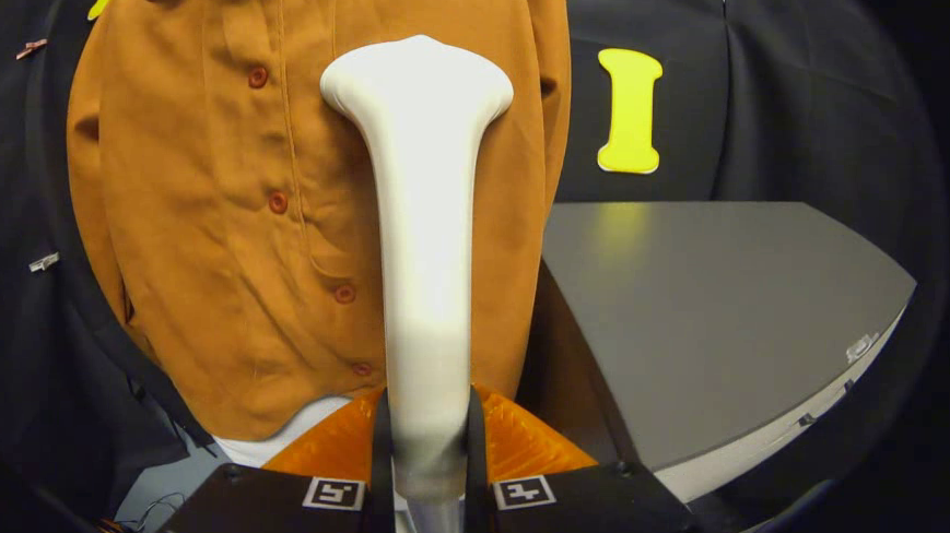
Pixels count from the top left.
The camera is 5.2 in above the table.
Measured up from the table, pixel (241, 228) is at 1.9 in.
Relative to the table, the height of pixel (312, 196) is 2.7 in.
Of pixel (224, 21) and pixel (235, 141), pixel (235, 141) is lower.
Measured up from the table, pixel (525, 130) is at 4.1 in.
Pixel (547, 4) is 8.1 in above the table.
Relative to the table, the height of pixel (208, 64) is 7.2 in.
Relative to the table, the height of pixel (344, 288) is 0.0 in.
